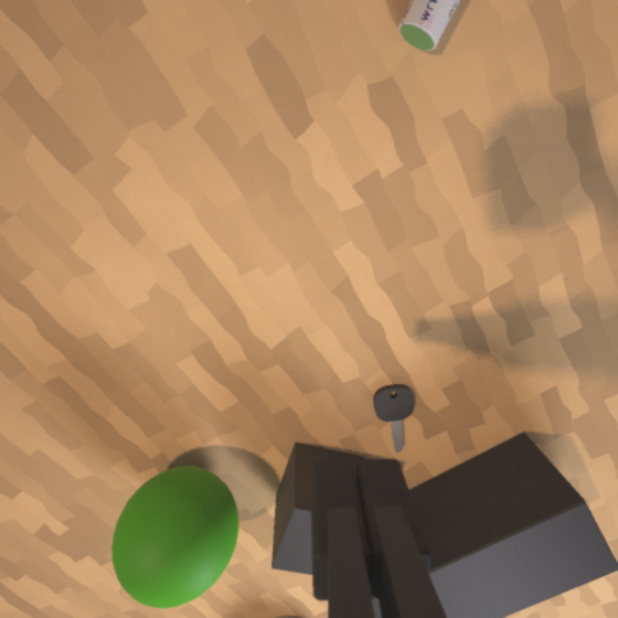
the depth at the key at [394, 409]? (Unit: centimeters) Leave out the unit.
17.8
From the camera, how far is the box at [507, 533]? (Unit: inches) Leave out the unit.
6.2
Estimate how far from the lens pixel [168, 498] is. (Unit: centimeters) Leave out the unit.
15.3
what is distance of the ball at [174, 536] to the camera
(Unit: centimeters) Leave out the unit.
14.4
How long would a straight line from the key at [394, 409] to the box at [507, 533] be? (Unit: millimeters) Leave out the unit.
70
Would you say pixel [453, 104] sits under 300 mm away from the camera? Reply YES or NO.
YES
